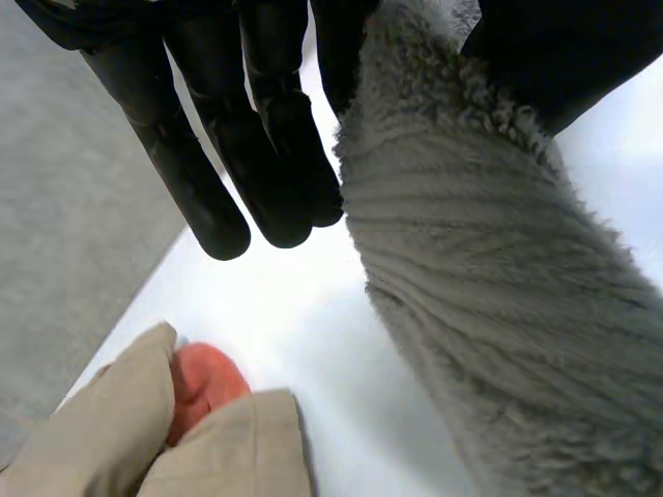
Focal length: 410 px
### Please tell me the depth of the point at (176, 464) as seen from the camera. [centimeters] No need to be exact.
26 centimeters

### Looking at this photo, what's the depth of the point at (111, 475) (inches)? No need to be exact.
11 inches

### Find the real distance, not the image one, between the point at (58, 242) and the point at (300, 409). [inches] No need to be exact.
19 inches

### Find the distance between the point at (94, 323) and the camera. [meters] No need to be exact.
0.65 meters

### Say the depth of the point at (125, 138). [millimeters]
632 millimeters

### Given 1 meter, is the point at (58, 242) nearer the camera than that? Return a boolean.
true

